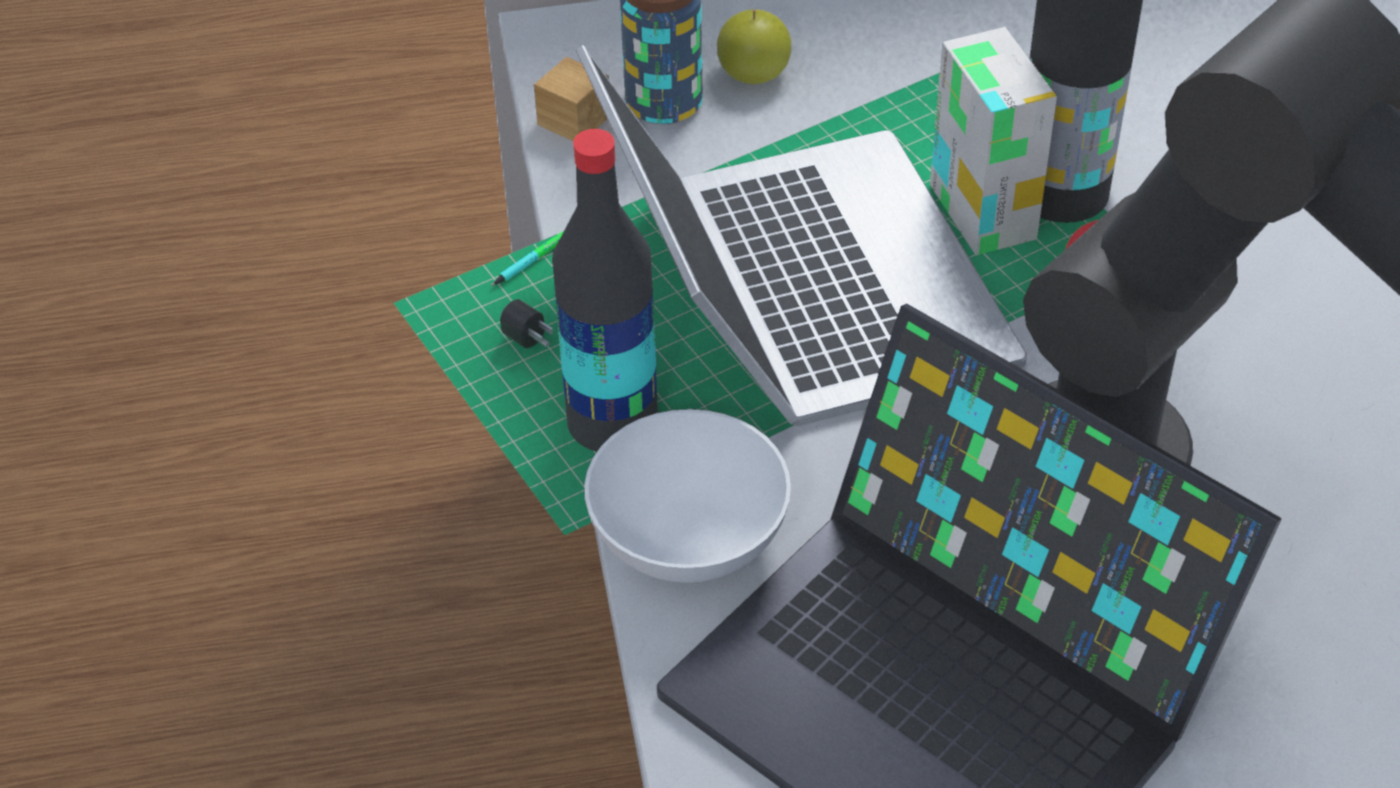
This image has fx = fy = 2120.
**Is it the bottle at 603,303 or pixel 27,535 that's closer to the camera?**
the bottle at 603,303

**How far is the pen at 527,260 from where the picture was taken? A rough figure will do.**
6 ft

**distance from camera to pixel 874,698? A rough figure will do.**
5 ft

